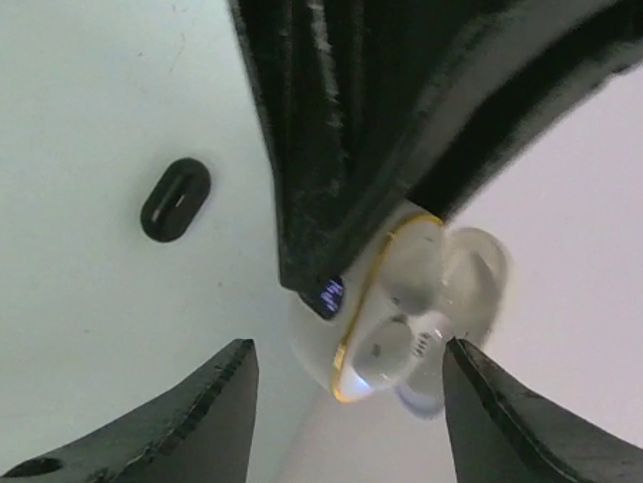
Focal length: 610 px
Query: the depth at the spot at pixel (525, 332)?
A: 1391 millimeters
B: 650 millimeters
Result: B
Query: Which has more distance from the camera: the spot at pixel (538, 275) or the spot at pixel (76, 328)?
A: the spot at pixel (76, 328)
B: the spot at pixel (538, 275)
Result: B
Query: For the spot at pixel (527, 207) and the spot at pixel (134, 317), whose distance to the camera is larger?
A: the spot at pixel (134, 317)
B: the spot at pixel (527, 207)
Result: B
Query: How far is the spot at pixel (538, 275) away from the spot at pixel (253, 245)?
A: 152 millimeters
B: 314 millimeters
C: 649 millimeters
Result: B
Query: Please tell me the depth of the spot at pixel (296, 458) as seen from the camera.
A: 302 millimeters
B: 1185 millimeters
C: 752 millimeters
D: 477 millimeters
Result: C
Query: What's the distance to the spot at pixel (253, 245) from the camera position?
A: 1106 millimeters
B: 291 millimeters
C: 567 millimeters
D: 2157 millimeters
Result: C
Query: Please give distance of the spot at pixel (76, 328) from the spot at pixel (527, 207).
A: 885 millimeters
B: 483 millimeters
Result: B
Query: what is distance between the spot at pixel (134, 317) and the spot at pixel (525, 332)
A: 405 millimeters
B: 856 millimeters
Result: A
